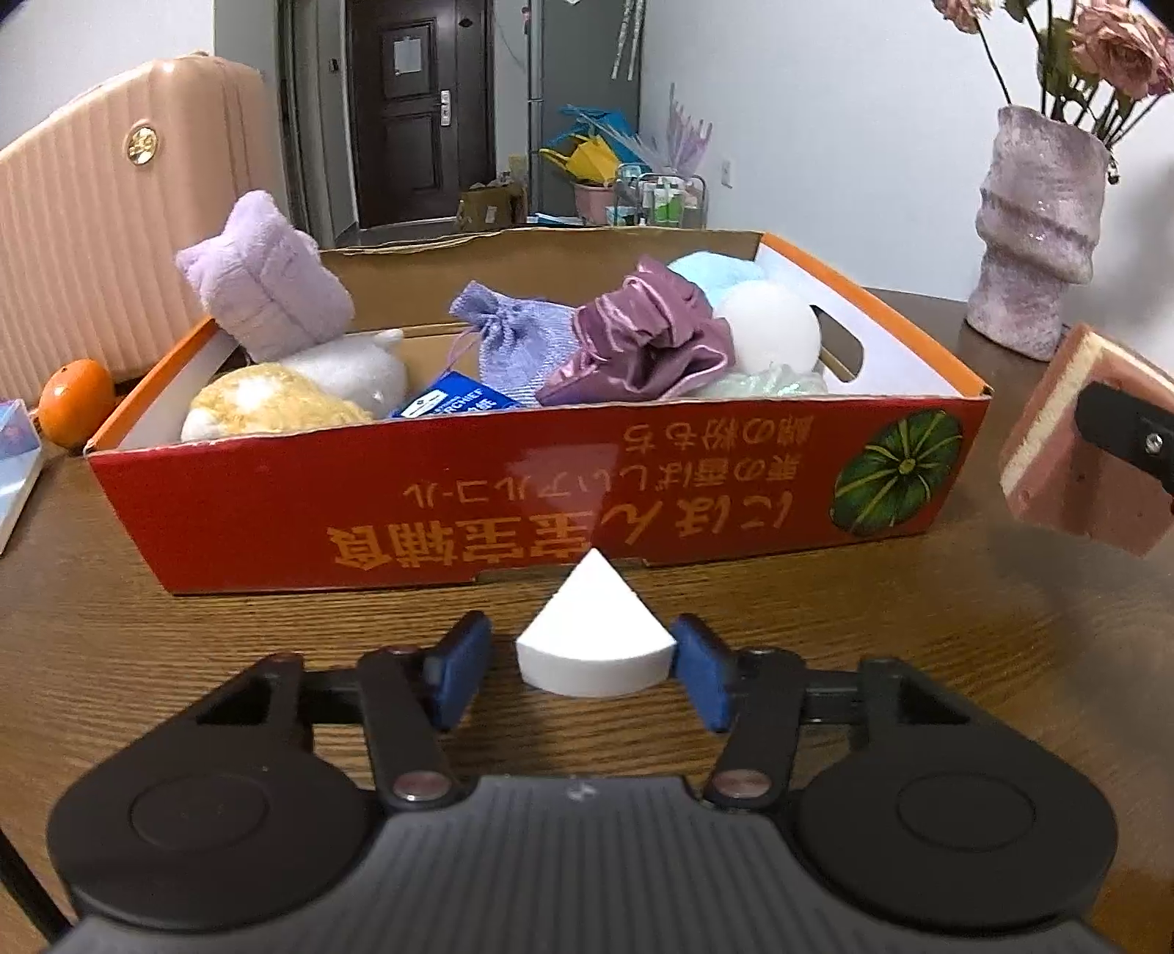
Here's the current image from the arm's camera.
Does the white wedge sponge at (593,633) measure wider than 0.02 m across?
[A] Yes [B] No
A
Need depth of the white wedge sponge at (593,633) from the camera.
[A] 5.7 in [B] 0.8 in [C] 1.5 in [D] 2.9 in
A
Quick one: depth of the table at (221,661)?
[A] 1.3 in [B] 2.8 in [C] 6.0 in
C
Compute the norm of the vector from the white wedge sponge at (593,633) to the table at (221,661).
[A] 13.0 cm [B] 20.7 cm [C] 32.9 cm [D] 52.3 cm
A
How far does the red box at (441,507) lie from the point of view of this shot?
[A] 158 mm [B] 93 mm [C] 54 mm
A
